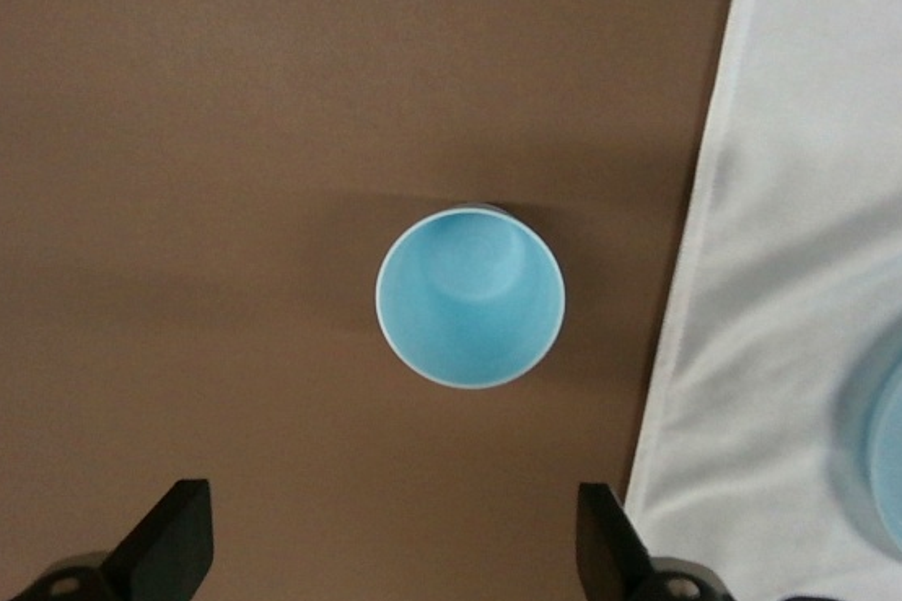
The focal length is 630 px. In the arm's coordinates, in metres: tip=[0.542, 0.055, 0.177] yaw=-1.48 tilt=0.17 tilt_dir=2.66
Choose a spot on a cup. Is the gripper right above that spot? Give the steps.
Cup: pixel (469, 293)
Where the gripper would land: (433, 362)
Gap right in the picture ≈ 0.014 m
Gap up in the picture ≈ 0.014 m
Picture right, in the arm's axes = (cos(yaw), sin(yaw)) = (cos(-1.48), sin(-1.48)) = (0.091, -0.996)
Picture up, in the arm's axes = (-sin(yaw), cos(yaw)) = (0.996, 0.091)
Move = gap right * picture right + gap up * picture up = 0.014 * (0.091, -0.996) + 0.014 * (0.996, 0.091) = (0.015, -0.013) m
Target = tip + move = (0.542, 0.055) + (0.015, -0.013) = (0.557, 0.042) m
Distance to move = sqrt(0.015^2 + (-0.013)^2) = 0.01985 m
Lined up (within 0.02 m)? 0.01985 < 0.02, so yes
